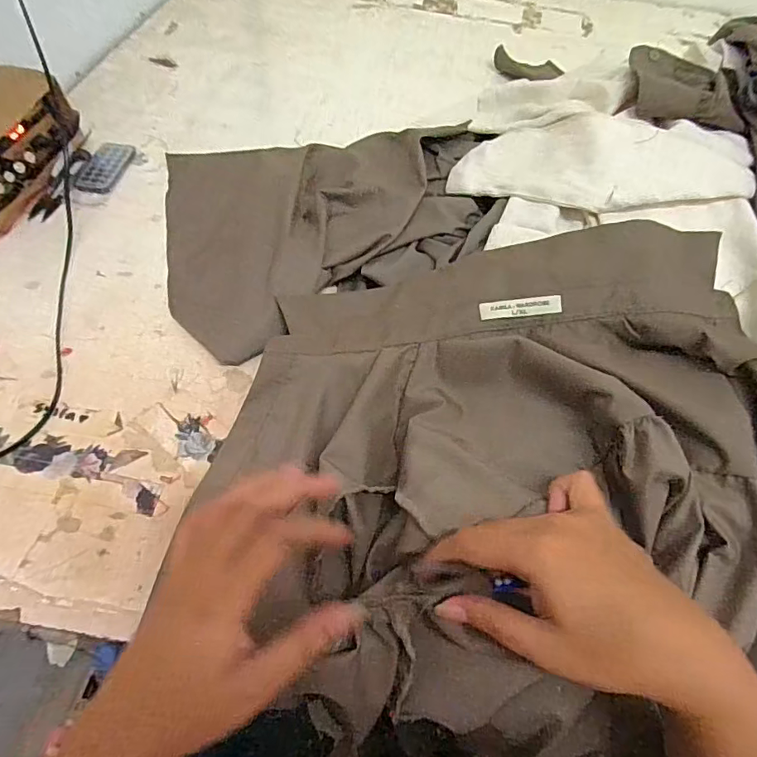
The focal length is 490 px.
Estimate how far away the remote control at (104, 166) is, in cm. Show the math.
Opposite edges: (120, 144), (85, 193)
Physical size parallel to the image plane ≈ 7.2 cm
Apparent size = √((120 − 85)² + (193 − 144)²) = 60 px
Depth = focal length × physical size / apparent size = 490 × 7.2 / 60 = 58.8 cm
